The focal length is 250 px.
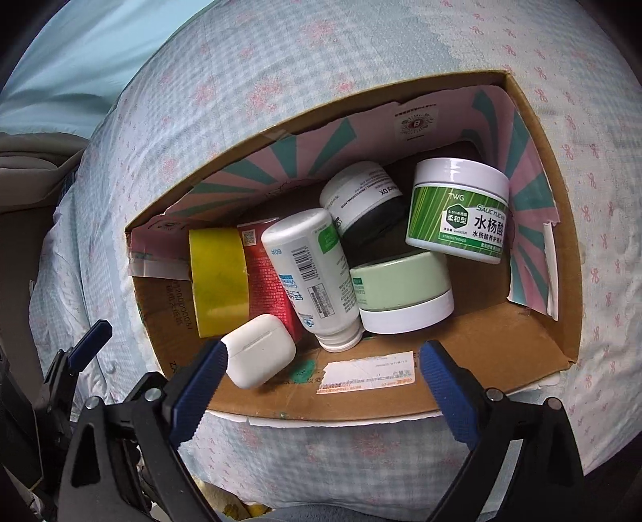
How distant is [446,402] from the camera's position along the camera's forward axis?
8.4 cm

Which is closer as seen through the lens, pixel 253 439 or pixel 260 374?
pixel 260 374

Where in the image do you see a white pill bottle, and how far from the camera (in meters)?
(313, 276), 0.151 meters

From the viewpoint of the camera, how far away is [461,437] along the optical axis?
6.5cm

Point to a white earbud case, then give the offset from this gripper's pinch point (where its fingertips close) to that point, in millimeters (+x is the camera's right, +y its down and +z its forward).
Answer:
(259, 355), offset (-46, 23, 39)

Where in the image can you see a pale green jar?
(401, 290)

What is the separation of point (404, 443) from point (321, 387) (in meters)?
0.146

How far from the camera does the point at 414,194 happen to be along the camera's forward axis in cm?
14.0

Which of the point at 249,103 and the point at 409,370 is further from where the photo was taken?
the point at 249,103

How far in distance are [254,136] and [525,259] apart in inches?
7.29

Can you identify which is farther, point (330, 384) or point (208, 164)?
point (330, 384)

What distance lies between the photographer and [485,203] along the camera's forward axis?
110 mm

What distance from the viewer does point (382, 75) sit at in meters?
0.164

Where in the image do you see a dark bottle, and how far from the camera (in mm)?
(365, 208), 147 mm

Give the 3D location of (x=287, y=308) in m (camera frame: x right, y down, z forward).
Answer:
(-0.026, 0.026, 0.186)

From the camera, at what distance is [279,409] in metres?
0.145

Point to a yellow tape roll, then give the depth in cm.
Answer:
(217, 280), 16.4 cm

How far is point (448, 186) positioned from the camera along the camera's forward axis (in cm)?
11.7

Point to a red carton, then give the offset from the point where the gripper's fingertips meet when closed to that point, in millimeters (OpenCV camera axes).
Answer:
(267,280), offset (-43, -32, 57)

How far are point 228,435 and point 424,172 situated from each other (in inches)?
15.98

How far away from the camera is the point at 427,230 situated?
0.426 feet

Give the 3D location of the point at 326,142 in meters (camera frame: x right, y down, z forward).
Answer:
(0.003, -0.077, 0.129)

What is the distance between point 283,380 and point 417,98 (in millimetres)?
206
